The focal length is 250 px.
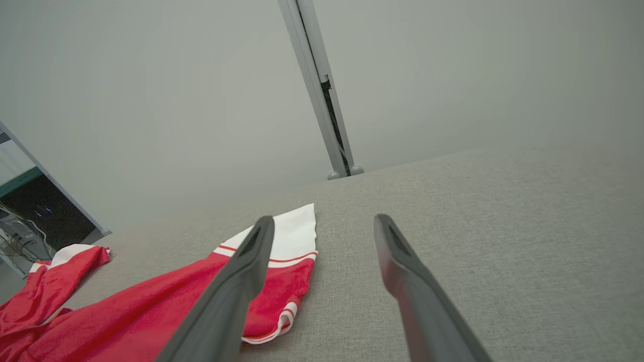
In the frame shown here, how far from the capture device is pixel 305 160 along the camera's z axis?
743 millimetres

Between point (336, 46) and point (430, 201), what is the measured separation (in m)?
0.457

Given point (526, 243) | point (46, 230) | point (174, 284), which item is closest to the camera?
point (526, 243)

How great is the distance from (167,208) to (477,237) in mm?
963

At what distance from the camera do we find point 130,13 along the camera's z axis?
0.555 metres

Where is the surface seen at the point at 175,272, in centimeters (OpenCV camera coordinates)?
(-18.4, 9.0, 30.8)

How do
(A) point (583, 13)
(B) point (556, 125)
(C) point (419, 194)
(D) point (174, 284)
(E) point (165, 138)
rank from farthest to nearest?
(E) point (165, 138) → (B) point (556, 125) → (A) point (583, 13) → (C) point (419, 194) → (D) point (174, 284)

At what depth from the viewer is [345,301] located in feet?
0.764

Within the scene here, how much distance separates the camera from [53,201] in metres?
1.443

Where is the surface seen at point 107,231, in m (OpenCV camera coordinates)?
(-0.860, 0.121, 0.973)

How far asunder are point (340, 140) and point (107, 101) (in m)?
0.669

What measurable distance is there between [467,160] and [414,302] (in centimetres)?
38.2

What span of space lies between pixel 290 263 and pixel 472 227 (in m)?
0.202

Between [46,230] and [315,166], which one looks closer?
[315,166]

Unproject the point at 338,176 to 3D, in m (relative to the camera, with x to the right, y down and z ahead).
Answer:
(0.051, -0.074, 0.761)

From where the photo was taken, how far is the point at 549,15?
486 millimetres

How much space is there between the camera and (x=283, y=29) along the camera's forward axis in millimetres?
559

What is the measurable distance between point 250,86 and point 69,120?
0.588 m

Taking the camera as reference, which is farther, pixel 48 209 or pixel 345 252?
pixel 48 209

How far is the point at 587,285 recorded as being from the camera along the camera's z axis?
18.4 centimetres

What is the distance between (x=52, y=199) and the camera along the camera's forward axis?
4.721 feet

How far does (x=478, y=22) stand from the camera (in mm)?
513

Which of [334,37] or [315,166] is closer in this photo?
[334,37]
